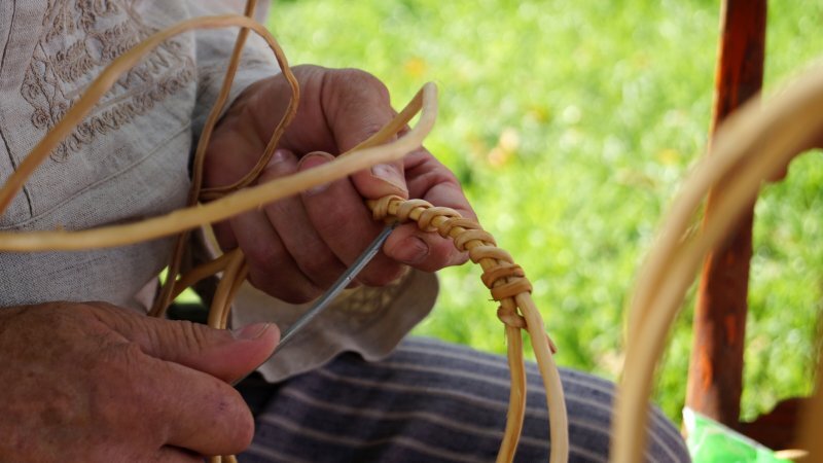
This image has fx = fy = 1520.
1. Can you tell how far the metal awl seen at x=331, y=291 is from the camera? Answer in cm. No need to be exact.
64 cm
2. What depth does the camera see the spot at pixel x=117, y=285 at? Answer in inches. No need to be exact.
27 in
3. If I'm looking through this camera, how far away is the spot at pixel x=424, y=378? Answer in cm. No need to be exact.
77 cm
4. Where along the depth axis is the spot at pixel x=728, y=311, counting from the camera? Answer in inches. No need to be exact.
32 in
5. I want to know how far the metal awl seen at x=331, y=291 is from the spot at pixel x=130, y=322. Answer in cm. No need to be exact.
8 cm
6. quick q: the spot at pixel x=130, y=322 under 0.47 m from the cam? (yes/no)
no
